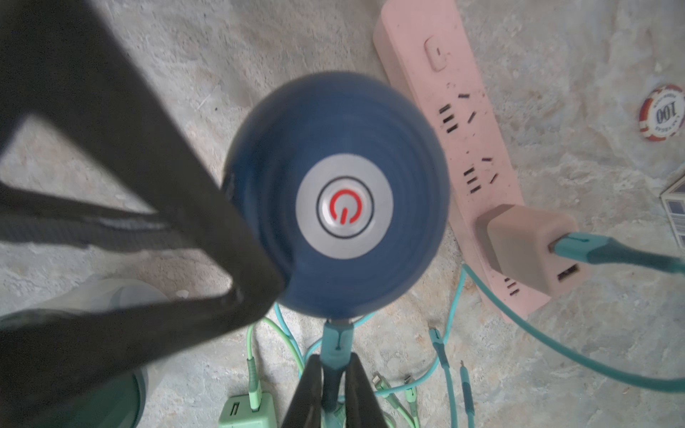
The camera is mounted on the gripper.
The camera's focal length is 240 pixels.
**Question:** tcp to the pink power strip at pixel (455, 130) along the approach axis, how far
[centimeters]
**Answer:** 10.7 cm more.

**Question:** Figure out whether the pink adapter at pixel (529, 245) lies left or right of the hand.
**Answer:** The answer is right.

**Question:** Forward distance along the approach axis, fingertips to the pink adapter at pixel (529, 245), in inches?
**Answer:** 2.0 in.

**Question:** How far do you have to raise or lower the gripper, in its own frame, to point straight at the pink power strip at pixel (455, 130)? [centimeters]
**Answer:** Move 7.1 cm up.

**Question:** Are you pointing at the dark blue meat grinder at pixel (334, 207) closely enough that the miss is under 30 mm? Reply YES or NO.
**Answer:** NO

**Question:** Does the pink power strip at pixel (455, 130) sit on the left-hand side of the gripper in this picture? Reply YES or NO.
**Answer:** NO

